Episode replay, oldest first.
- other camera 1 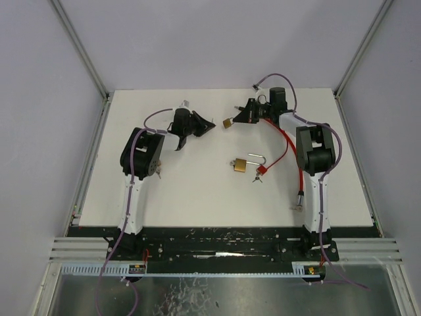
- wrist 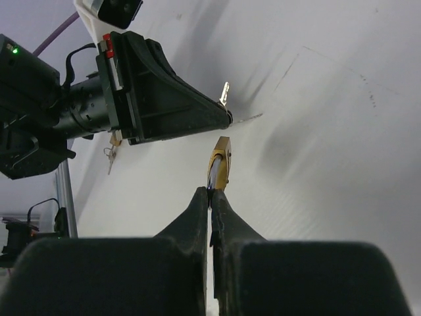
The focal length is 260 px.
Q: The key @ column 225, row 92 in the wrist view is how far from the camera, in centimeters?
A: 24.5 centimeters
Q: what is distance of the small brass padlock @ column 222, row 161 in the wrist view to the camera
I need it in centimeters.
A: 16.1 centimeters
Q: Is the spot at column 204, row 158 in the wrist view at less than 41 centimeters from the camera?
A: Yes
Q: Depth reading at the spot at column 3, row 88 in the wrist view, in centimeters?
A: 21.4 centimeters
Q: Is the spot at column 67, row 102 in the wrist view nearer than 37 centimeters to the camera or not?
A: Yes
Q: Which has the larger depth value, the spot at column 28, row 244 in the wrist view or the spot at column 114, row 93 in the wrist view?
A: The spot at column 28, row 244 in the wrist view
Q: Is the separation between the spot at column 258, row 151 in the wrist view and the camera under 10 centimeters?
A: No
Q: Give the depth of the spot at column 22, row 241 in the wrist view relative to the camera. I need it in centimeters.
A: 55.3 centimeters
